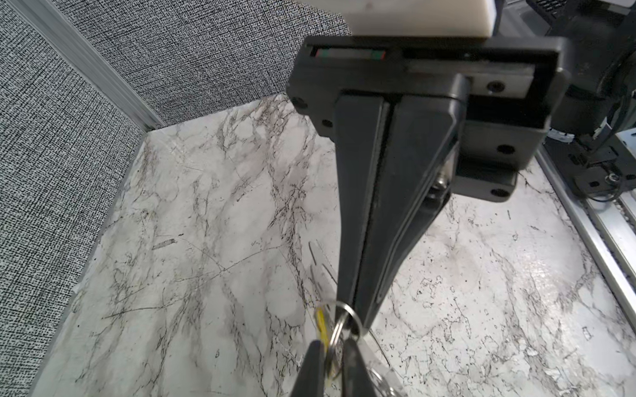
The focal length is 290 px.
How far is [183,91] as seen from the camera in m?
0.675

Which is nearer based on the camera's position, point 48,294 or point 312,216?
point 312,216

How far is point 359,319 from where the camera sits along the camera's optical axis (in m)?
0.102

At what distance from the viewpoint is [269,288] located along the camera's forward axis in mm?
379

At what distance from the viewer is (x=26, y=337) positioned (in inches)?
17.77

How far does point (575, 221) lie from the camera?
30.5cm

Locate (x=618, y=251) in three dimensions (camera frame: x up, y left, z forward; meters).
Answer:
(-0.049, -0.302, 0.277)

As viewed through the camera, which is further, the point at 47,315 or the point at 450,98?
the point at 47,315

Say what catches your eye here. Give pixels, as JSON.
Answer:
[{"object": "yellow tag", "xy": [322, 322]}]

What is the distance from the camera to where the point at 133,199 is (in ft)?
1.852

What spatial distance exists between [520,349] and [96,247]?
650 mm

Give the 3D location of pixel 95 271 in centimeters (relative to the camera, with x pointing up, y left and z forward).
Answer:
(-11.3, 36.8, 49.8)

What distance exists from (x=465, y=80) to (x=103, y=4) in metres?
0.685

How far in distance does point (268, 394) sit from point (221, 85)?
583 millimetres

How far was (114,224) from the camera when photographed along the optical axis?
1.786 feet

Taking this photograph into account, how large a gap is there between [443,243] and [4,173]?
0.650m

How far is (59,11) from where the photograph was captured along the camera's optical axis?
54.0cm

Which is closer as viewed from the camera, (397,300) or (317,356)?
(317,356)
